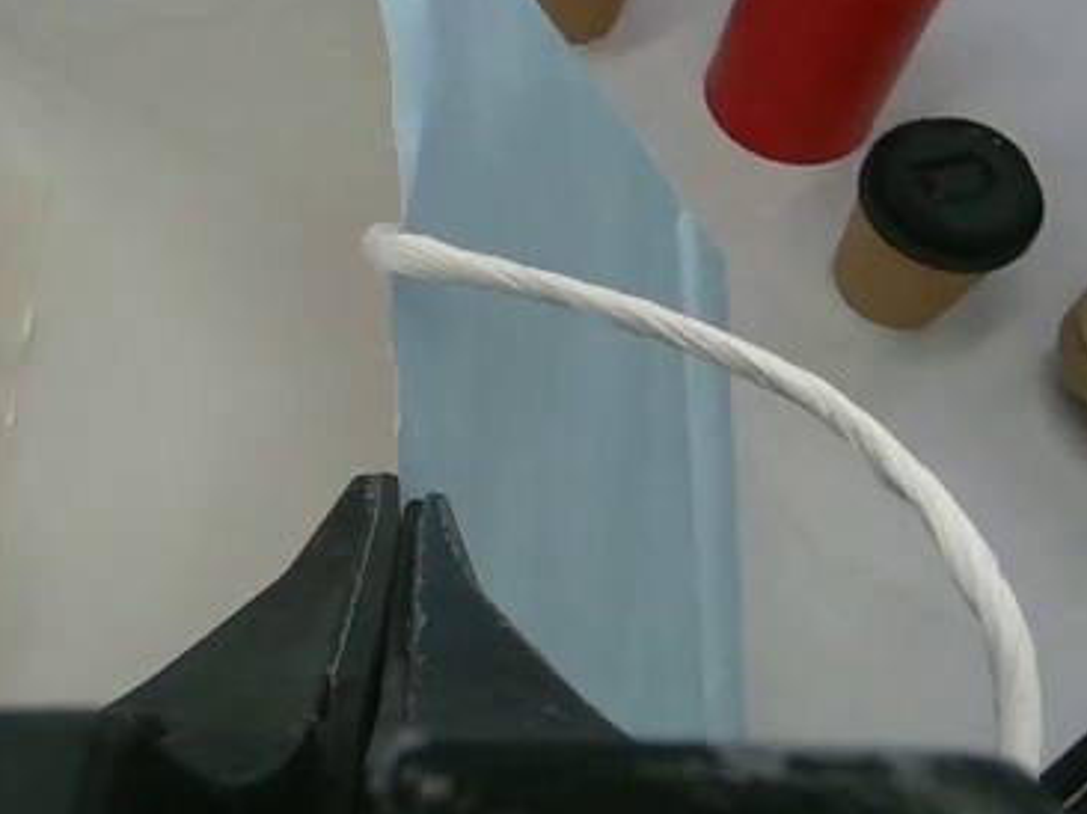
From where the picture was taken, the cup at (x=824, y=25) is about 60.3 cm away.
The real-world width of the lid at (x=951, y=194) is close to 8.5 cm.
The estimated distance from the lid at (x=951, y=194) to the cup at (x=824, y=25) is 11.5 cm.
